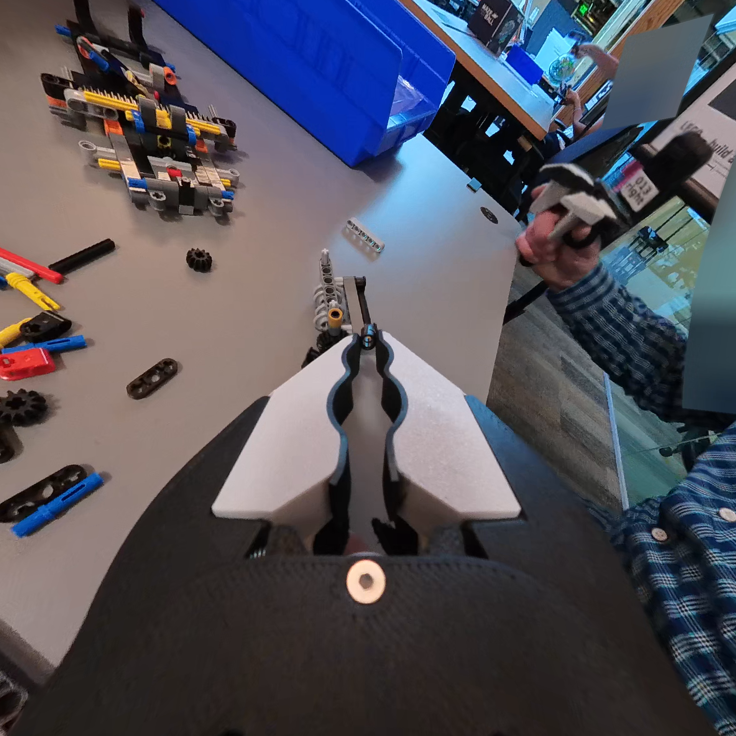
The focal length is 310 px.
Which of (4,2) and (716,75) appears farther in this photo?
(716,75)

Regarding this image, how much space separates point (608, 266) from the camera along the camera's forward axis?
3548mm

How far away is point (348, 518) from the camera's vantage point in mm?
153

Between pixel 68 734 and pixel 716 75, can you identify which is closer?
pixel 68 734

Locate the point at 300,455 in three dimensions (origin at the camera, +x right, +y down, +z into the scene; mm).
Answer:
(-16, 21, 75)

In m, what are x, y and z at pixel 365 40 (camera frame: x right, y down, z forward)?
(-0.002, -0.265, 0.249)

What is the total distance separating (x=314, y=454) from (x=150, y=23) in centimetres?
43.3

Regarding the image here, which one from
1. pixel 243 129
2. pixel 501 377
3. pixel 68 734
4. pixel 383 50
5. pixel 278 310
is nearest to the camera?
pixel 68 734

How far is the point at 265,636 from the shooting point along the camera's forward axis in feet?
0.14

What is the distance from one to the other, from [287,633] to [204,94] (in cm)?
37.8

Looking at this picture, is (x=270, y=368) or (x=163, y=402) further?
(x=270, y=368)

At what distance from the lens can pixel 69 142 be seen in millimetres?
181

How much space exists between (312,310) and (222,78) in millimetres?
273

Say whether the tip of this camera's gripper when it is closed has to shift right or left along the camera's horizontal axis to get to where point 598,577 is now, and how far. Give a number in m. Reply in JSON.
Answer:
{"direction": "right", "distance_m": 0.040}

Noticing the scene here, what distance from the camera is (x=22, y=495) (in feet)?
0.34

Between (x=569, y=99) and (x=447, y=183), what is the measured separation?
2744mm

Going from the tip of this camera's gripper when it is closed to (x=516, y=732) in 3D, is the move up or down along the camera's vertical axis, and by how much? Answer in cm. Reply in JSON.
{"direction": "down", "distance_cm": 5.8}

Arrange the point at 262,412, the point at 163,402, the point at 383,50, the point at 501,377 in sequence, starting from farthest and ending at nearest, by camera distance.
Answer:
the point at 501,377, the point at 383,50, the point at 163,402, the point at 262,412

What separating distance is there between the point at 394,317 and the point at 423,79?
374 millimetres

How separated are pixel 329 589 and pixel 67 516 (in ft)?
0.38

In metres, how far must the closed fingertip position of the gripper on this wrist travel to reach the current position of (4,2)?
0.34

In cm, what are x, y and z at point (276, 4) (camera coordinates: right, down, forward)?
(-7.7, -30.5, 25.9)

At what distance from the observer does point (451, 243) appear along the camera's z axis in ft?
1.18

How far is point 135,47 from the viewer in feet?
0.79

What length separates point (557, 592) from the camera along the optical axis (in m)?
0.05

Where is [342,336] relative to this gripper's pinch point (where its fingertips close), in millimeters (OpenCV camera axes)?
(-15, -3, 26)

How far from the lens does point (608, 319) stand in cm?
45.3
